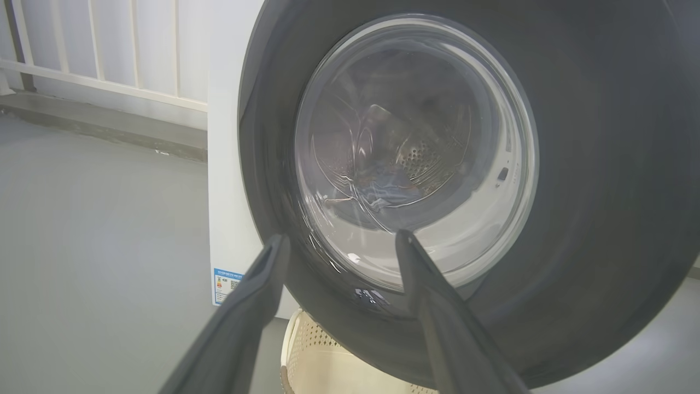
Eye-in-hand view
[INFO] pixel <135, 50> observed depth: 95.1 cm
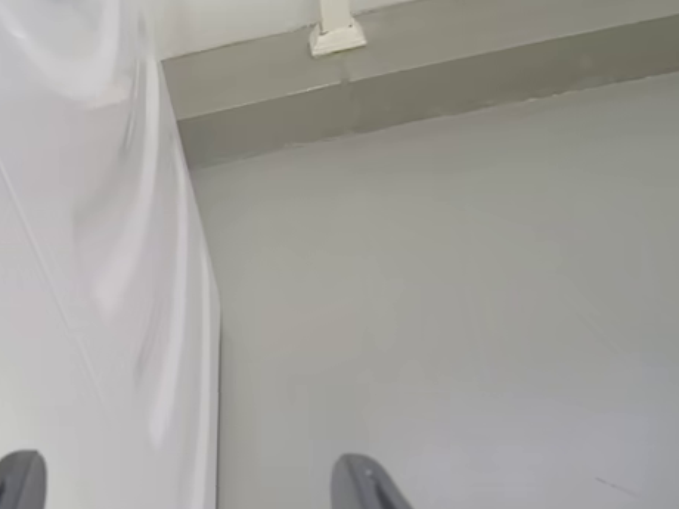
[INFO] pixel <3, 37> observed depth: 23.6 cm
